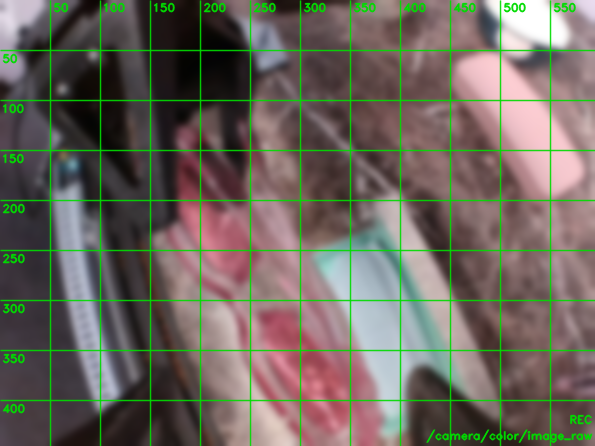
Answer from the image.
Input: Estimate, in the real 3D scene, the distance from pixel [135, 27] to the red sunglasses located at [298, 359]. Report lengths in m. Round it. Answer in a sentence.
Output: The estimated distance from the red sunglasses located at [298, 359] to pixel [135, 27] is 0.12 metres.
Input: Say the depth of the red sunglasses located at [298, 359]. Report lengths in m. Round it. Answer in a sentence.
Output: The depth at the red sunglasses located at [298, 359] is 0.11 metres.
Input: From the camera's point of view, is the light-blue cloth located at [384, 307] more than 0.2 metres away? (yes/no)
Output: yes
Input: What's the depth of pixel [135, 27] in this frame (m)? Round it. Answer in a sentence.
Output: The z-distance from the camera to pixel [135, 27] is 0.08 metres.
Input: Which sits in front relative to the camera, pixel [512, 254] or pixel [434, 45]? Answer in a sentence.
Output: In the depth comparison of pixel [512, 254] and pixel [434, 45], the closer one is pixel [512, 254].
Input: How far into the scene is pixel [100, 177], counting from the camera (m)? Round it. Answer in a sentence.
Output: The camera is separated from pixel [100, 177] by 0.10 metres.
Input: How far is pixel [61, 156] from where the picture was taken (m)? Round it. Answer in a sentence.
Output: From where the picture was taken, pixel [61, 156] is about 0.35 metres away.
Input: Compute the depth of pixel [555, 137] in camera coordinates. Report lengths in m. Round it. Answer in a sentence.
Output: Seen from the camera, pixel [555, 137] lies at a depth of 0.24 metres.
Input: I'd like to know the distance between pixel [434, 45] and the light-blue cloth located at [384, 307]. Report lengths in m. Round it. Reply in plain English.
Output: Straight-line distance, pixel [434, 45] to the light-blue cloth located at [384, 307]: 0.30 metres.
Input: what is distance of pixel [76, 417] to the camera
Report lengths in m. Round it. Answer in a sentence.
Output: The camera sees pixel [76, 417] at a depth of 0.25 metres.
